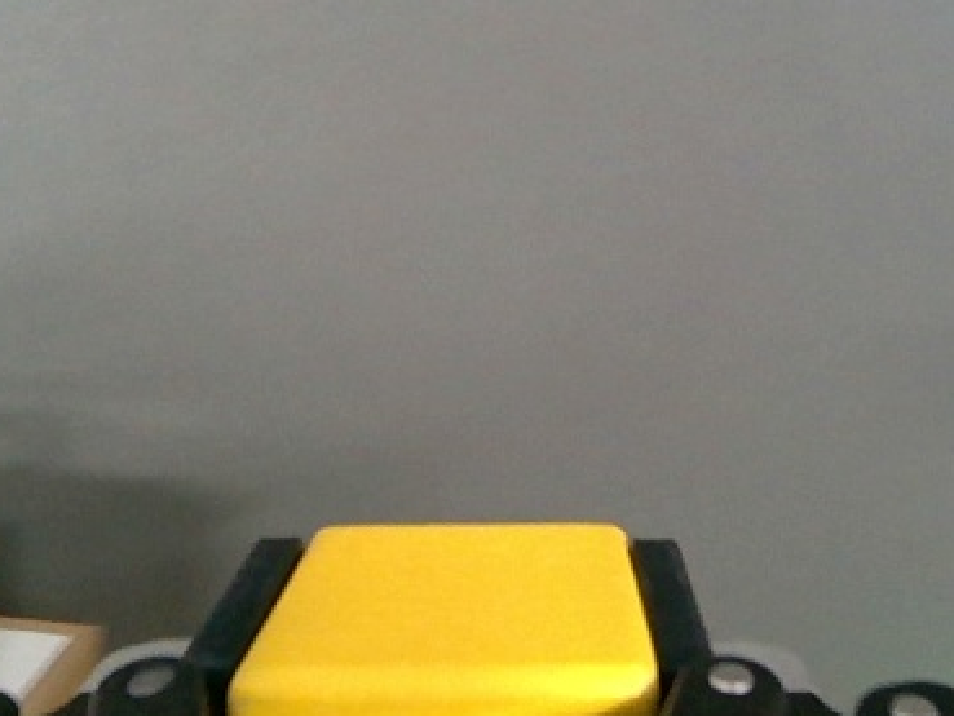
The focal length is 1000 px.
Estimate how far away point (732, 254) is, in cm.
53.9
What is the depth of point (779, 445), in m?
0.56
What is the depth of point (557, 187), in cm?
53.1
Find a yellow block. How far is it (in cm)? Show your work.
Position in the image: (443, 694)
Edge pixels: (231, 696), (655, 696)
Size in pixels = 655 - 231 = 424 px
Real size ≈ 4.8 cm
Depth = focal length * real size / size in pixels = 1000 * 4.8 / 424 = 11.3 cm
